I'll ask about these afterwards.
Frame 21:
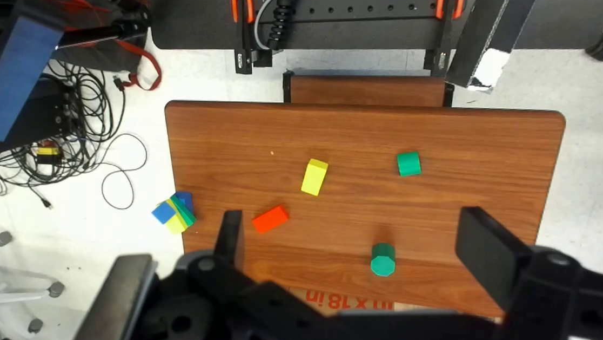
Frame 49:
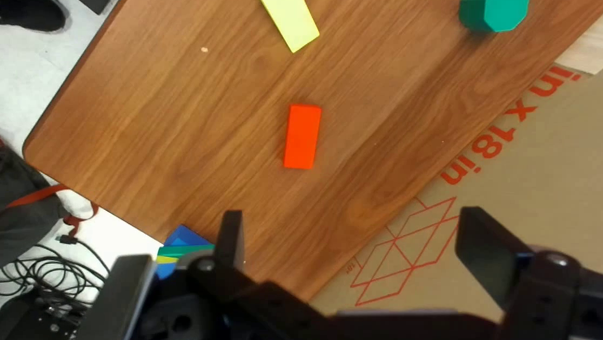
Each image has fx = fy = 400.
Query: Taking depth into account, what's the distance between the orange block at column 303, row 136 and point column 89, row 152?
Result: Around 0.20 m
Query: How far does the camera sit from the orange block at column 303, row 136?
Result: Around 0.38 m
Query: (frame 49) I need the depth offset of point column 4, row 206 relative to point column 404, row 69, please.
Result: Around 0.55 m
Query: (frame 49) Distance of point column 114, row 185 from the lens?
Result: Around 0.38 m
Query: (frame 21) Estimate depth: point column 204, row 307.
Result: Around 0.11 m
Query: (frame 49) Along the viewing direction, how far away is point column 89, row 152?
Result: Around 0.37 m
